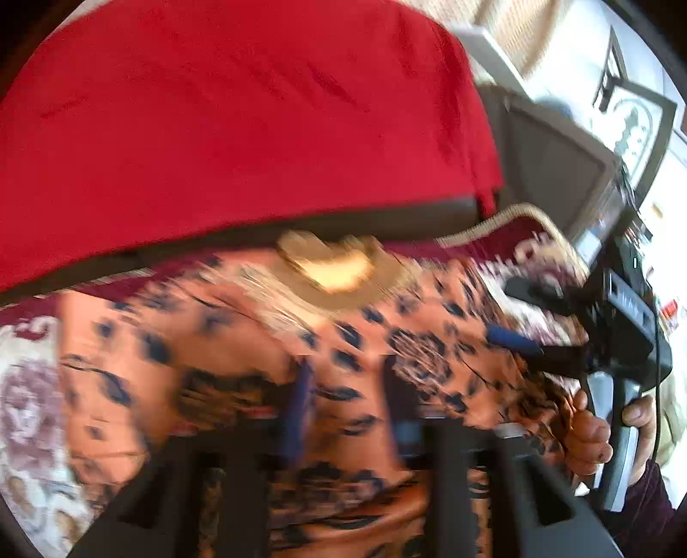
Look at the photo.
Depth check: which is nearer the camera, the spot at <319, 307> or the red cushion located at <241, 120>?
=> The spot at <319, 307>
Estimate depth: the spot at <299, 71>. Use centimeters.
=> About 28.8 cm
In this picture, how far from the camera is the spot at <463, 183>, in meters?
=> About 0.464 m
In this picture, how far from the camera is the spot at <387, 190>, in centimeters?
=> About 40.4 cm
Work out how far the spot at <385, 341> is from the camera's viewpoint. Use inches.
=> About 8.2 in
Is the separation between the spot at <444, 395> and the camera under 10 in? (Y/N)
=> Y
